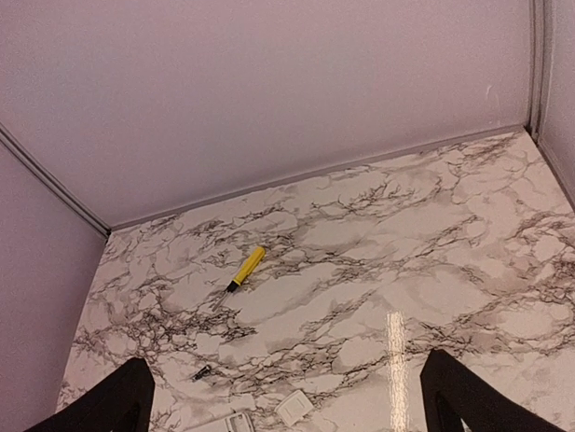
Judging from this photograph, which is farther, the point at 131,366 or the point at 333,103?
the point at 333,103

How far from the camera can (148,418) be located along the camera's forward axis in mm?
86

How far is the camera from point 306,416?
0.386m

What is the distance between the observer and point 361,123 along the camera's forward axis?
0.592 meters

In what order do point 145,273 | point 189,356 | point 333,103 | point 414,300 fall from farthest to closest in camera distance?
point 145,273, point 333,103, point 189,356, point 414,300

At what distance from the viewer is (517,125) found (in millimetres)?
523

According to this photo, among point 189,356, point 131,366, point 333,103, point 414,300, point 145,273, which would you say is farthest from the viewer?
point 145,273

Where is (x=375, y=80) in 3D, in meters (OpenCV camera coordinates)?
(0.155, -0.237, 0.517)

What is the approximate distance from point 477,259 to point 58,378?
3.268ft

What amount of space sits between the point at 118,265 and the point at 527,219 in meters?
0.907

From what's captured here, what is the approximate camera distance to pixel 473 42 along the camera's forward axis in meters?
0.431

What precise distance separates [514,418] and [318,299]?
0.451 m

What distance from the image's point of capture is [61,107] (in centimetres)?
57.6

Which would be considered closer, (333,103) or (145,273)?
(333,103)

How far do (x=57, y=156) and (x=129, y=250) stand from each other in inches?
12.80

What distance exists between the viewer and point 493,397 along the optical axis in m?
0.062

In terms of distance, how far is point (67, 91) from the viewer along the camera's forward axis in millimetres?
545

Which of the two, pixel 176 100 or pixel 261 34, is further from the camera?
pixel 176 100

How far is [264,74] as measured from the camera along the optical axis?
52.5 cm

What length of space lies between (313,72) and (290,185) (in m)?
0.247

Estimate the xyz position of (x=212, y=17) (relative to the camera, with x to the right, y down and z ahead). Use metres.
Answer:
(-0.119, -0.321, 0.443)

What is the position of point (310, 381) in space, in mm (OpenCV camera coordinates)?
(34, 234, 416)

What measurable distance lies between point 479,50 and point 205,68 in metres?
0.487
